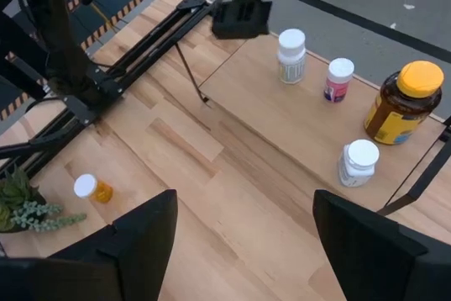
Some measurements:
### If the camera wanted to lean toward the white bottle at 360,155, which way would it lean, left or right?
right

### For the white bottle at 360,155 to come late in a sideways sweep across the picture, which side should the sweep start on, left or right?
left

